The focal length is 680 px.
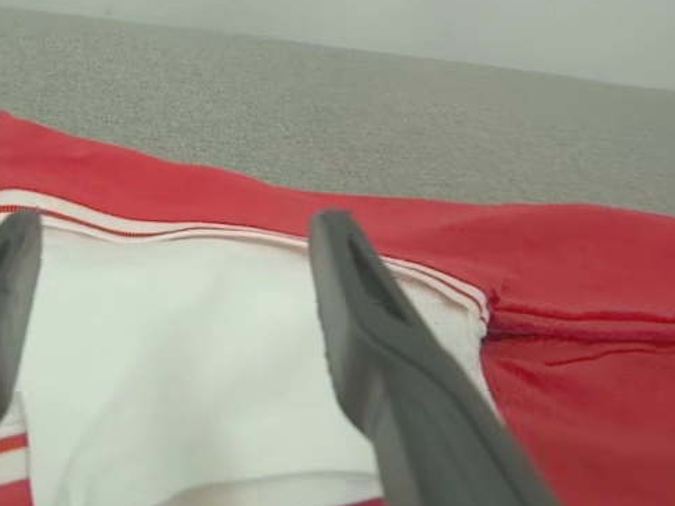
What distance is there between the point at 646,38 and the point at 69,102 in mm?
644

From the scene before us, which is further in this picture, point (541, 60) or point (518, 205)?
point (541, 60)

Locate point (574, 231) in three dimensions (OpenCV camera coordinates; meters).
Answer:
(0.093, -0.010, 0.304)

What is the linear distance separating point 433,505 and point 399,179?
0.819 feet

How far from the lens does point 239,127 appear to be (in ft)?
0.997

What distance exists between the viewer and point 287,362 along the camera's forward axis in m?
0.177

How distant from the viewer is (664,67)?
0.776 m

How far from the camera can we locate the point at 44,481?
145mm

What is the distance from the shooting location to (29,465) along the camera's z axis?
147 mm

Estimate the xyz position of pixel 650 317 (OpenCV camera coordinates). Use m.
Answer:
(0.105, 0.021, 0.267)

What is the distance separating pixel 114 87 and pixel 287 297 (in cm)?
16.4

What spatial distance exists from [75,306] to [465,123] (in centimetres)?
26.3

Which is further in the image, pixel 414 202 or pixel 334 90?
pixel 334 90

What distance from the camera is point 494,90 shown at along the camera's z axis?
445 millimetres

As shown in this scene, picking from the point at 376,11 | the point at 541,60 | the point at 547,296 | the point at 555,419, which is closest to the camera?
the point at 555,419

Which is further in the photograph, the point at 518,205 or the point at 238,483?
the point at 518,205

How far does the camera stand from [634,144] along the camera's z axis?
43.5 centimetres

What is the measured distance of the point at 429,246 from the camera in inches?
10.06

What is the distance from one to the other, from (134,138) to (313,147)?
0.272ft

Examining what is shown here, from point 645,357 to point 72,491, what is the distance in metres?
0.204

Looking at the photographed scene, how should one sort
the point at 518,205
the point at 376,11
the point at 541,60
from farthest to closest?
the point at 541,60 → the point at 376,11 → the point at 518,205

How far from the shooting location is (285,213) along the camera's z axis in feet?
0.797

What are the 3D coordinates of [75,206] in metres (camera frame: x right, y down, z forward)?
(-0.081, -0.013, 0.200)
